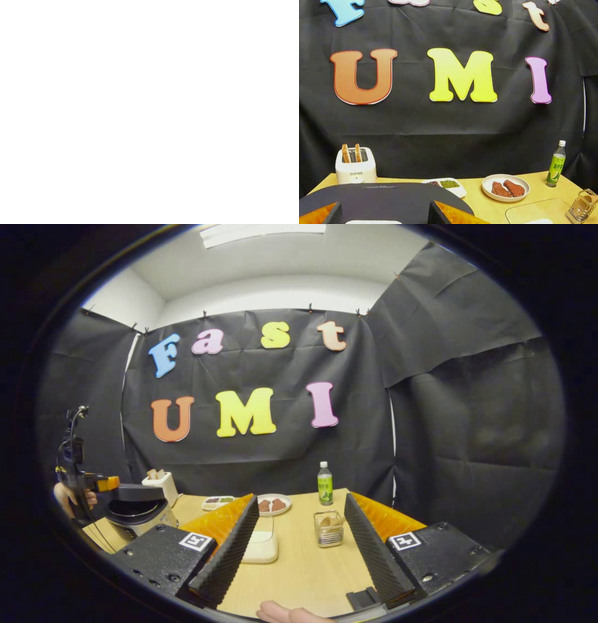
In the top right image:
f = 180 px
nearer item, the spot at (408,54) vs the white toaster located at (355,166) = the white toaster located at (355,166)
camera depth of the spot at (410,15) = 0.795 metres
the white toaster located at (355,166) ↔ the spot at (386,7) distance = 0.881 metres
